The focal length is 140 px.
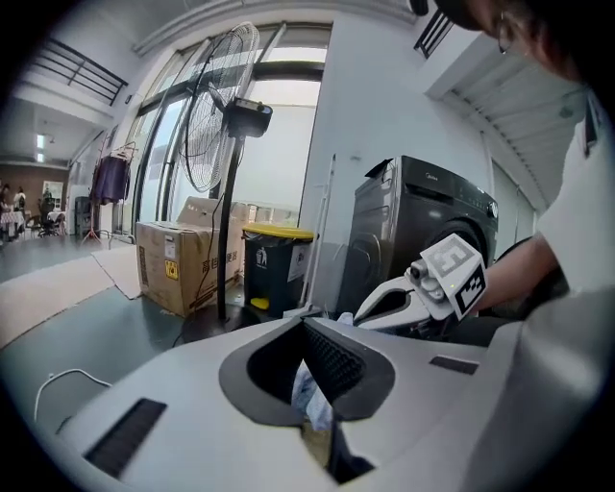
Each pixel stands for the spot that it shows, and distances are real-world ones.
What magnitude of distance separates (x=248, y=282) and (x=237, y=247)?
357 mm

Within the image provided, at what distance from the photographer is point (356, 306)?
0.589 metres

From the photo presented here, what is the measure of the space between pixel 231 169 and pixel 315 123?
0.921 meters

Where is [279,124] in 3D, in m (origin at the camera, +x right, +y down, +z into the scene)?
(-0.280, -1.329, 1.273)

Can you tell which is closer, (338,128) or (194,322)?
(194,322)

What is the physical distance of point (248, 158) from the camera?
1336mm

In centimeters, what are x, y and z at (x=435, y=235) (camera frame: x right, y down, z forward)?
(38.7, -3.6, 34.7)

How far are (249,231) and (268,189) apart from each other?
0.754 meters

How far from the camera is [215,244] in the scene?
821 mm

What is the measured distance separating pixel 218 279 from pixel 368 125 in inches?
61.39

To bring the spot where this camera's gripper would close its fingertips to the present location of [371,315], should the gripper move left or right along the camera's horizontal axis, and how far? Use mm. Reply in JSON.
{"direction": "right", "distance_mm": 92}

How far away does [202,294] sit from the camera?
0.740 meters

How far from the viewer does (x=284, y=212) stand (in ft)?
4.332

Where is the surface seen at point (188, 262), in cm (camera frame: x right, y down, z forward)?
(-58.4, 7.4, 61.7)

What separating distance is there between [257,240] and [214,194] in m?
1.049

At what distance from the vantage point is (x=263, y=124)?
1.643 feet

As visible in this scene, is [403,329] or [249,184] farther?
[249,184]

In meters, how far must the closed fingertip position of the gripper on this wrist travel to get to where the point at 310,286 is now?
0.672

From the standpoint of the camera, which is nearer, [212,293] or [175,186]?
[212,293]

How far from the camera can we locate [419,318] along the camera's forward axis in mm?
149

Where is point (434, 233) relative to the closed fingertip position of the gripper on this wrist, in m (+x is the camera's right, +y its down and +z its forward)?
(0.374, -0.098, 0.236)

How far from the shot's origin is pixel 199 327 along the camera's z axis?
0.561 m

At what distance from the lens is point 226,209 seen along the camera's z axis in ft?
1.832

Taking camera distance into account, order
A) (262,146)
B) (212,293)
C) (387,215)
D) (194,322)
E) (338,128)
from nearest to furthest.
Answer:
(387,215), (194,322), (212,293), (338,128), (262,146)

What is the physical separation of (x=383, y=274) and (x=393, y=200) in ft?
0.729

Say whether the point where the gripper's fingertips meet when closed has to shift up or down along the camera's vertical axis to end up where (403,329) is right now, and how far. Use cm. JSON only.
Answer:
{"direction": "down", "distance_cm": 5.3}

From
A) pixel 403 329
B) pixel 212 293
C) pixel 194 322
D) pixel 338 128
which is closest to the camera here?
pixel 403 329
